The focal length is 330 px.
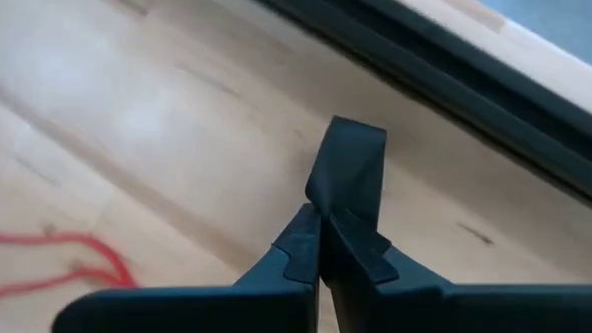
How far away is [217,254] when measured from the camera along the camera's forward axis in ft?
0.445

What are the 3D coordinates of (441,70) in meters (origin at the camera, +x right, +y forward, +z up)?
(0.049, 0.110, 0.032)

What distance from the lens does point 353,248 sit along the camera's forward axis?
0.073 m

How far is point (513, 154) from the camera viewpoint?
12.4 cm

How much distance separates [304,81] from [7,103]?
133 millimetres

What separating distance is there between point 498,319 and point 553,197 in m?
0.115

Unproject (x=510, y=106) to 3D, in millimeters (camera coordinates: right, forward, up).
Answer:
(71, 107, 20)

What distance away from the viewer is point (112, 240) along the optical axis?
0.459 feet

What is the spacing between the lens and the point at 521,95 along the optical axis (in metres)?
0.106

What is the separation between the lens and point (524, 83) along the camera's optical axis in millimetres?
106

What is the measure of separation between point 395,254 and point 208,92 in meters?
0.100

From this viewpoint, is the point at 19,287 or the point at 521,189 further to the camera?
the point at 19,287

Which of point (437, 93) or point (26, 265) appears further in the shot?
point (26, 265)

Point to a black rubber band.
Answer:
(348, 172)

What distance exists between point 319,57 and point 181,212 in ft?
0.280

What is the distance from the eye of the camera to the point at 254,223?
0.440 ft

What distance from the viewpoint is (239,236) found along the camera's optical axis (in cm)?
13.5

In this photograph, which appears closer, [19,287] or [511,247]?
[511,247]
